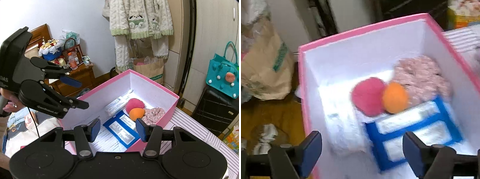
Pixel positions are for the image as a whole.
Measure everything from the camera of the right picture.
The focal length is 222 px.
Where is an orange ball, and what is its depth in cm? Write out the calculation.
Pixel: (396, 98)
Edges: (391, 82), (399, 112)
Size in the image = √((399 - 391)² + (112 - 82)²) = 31 px
Actual size ≈ 4.6 cm
Depth = focal length × actual size / size in the image = 222 × 4.6 / 31 = 32.9 cm
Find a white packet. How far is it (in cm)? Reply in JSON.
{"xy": [343, 126], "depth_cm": 32.4}
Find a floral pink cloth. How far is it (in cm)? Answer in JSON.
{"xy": [422, 76], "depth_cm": 34.0}
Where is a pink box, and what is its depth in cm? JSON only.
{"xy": [366, 29], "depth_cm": 32.6}
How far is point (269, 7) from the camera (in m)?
1.085
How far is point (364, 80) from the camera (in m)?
0.352
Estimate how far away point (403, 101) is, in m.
0.320
